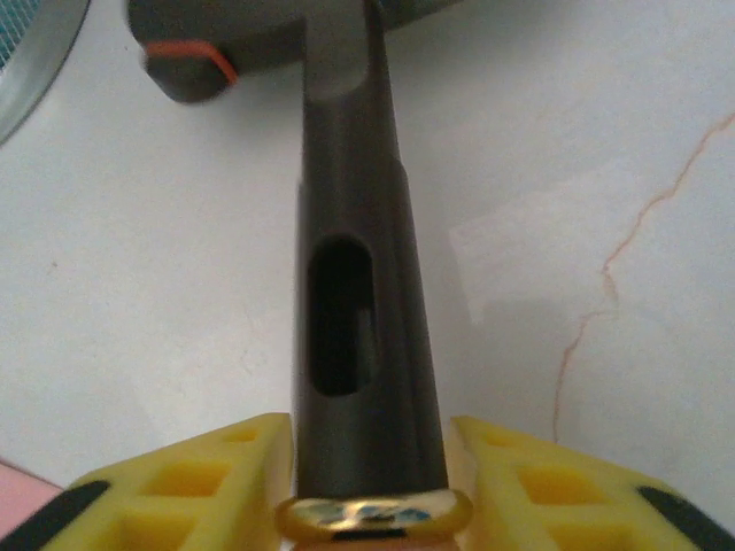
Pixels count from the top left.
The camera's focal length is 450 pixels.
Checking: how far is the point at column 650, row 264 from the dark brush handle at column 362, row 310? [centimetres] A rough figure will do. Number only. 9
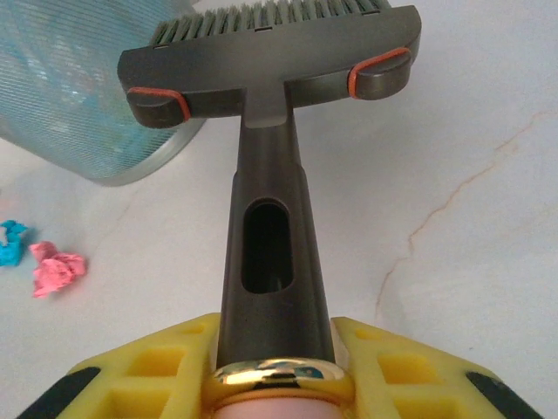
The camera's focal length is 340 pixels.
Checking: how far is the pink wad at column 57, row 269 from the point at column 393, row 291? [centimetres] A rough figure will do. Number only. 28
